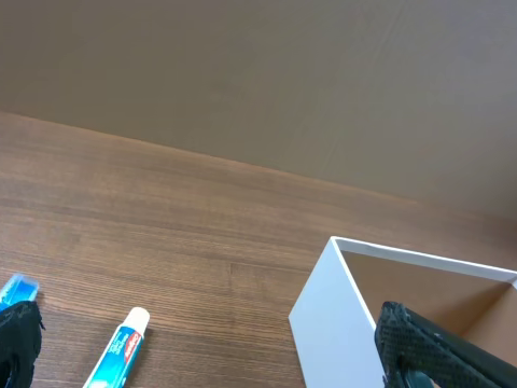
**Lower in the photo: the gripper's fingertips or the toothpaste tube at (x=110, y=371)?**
the toothpaste tube at (x=110, y=371)

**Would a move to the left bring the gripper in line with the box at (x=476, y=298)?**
no

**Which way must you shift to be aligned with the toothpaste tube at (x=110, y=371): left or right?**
left

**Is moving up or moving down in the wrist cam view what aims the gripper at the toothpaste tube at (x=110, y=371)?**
down

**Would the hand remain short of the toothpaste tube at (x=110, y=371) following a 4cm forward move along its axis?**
yes

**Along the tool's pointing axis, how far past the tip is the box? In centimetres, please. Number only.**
17.4

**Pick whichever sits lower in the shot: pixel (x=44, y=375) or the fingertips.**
pixel (x=44, y=375)

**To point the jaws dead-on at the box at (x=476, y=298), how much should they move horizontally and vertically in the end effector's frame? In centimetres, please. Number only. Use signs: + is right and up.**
[24.5, -15.3]

